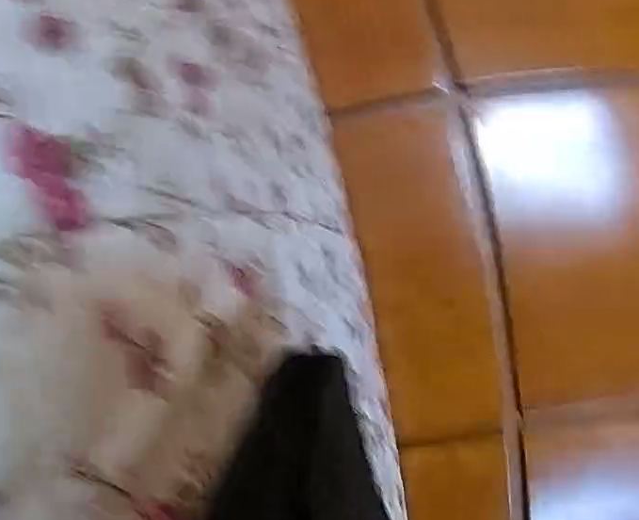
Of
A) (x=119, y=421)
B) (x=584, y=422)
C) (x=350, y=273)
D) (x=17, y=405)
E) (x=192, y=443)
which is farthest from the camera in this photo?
(x=584, y=422)

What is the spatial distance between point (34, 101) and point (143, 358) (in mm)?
72

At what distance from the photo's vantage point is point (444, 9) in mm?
607

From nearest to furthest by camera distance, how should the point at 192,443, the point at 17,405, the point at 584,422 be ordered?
the point at 17,405 < the point at 192,443 < the point at 584,422

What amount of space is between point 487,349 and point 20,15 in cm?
58.8

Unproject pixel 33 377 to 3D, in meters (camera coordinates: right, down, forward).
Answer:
(-0.058, 0.021, 0.105)

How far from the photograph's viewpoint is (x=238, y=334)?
22.2cm

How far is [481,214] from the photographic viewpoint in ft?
2.03

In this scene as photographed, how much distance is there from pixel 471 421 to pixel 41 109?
1.977ft

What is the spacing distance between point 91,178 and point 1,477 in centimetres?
8.0

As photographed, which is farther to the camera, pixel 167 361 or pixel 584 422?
pixel 584 422

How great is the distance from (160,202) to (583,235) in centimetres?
54.1

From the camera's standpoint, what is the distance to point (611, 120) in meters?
0.58

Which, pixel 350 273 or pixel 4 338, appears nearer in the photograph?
pixel 4 338

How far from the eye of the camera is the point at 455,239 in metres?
0.62

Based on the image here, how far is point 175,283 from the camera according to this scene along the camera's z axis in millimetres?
175

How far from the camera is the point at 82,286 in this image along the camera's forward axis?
0.415 feet

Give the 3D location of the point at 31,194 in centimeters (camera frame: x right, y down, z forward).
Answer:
(-6.3, -1.8, 11.8)

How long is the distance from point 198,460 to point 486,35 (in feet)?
1.95

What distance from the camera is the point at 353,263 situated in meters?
0.56

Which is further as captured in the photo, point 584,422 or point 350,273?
point 584,422

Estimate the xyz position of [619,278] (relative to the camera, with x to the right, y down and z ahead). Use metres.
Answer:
(0.338, -0.001, 0.593)

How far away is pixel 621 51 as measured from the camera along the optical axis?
575 millimetres
